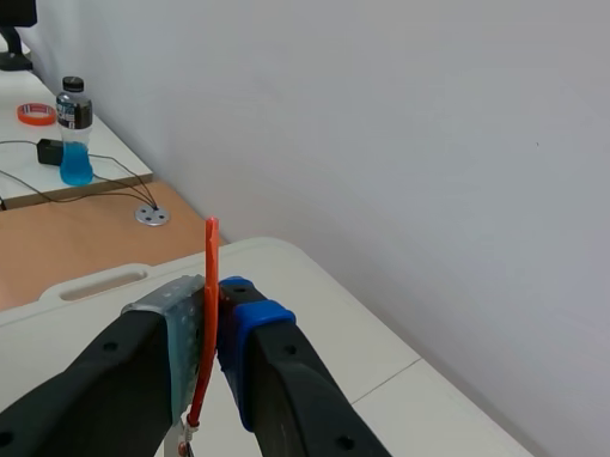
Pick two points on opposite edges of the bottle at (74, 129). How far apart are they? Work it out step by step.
Real size ≈ 22.1 cm
Opposite edges: (74, 77), (74, 184)
Size in pixels = 184 - 77 = 107 px
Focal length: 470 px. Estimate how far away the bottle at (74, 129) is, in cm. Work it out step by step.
Depth = focal length * real size / size in pixels = 470 * 22.1 / 107 = 97.1 cm
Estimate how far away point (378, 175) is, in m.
0.673
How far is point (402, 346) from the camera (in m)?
0.573
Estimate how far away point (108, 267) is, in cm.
86.2
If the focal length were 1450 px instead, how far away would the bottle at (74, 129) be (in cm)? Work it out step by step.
Depth = focal length * real size / size in pixels = 1450 * 22.1 / 107 = 299.5 cm
